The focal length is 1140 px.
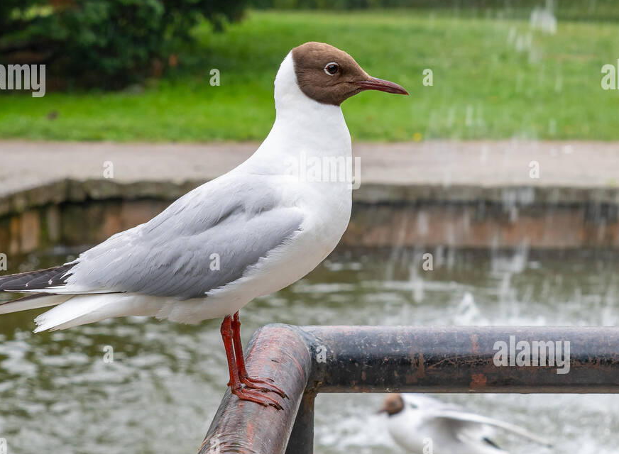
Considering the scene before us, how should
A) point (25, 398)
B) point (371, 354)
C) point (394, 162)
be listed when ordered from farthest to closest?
point (394, 162), point (25, 398), point (371, 354)

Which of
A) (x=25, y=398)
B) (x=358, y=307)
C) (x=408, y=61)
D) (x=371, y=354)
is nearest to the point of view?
(x=371, y=354)

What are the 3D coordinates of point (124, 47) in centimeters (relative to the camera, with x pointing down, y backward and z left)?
(-198, -1259, 204)

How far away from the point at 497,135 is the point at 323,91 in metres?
9.19

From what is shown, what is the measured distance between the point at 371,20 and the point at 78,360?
13.0 m

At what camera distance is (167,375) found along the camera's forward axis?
6.06m

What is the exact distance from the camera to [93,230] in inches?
325

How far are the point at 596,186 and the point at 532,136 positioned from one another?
3056mm

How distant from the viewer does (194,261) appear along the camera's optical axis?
2.30 metres

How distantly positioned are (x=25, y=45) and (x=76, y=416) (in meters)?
8.43

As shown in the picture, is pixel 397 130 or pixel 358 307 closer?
pixel 358 307

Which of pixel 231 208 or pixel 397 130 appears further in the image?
pixel 397 130

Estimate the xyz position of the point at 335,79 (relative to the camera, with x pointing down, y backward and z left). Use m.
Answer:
(-0.29, -2.21, -0.05)

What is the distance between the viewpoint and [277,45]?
15.4 m

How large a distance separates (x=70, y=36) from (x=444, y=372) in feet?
36.5

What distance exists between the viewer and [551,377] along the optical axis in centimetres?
200

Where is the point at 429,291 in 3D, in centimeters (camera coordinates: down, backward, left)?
(43, -747, -79)

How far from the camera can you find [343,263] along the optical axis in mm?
8091

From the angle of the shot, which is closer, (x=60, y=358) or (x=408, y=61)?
(x=60, y=358)

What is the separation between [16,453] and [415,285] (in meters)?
3.29

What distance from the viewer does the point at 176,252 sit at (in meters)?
2.29

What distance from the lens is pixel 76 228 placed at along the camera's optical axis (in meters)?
8.25

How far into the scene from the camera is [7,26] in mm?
13136
